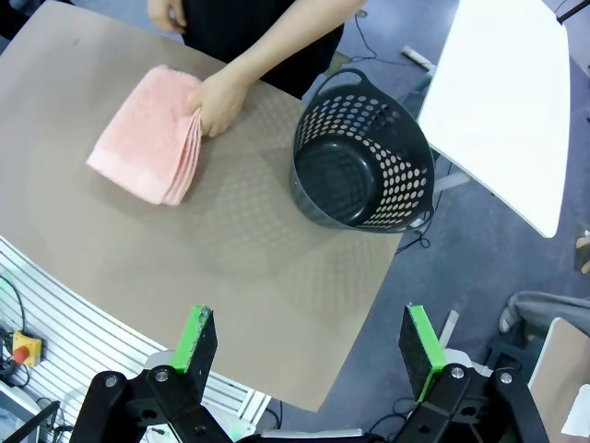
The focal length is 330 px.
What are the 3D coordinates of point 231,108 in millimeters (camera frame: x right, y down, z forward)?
(-122, -225, 597)

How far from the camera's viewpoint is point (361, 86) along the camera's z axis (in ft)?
1.671

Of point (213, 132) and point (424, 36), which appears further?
point (424, 36)

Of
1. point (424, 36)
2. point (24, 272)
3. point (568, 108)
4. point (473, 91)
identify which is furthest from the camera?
point (424, 36)

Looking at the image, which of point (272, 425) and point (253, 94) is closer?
point (253, 94)

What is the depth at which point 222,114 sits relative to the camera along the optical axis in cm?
59.4

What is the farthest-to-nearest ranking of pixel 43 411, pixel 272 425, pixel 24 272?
1. pixel 272 425
2. pixel 24 272
3. pixel 43 411

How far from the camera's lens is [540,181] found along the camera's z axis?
84.8 cm

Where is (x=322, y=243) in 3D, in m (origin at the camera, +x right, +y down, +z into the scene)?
(0.054, 0.032, 0.690)

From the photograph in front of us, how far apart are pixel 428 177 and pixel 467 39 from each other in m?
0.686

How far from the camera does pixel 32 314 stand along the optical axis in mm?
676

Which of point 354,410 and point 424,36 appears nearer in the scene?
point 354,410

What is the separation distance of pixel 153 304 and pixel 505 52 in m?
1.306

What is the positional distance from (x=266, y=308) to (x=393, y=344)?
1.256 m

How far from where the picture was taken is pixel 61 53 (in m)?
0.615

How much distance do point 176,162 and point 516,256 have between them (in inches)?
83.66

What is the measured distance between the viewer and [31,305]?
26.69 inches

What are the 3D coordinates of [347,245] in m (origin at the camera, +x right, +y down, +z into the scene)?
(0.108, 0.039, 0.699)

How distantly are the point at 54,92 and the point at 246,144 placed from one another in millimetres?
506

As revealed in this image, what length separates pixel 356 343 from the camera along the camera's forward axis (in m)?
1.638

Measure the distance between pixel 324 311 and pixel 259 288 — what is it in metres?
0.144

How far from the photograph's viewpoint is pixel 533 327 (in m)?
1.697

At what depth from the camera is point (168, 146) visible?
0.586m
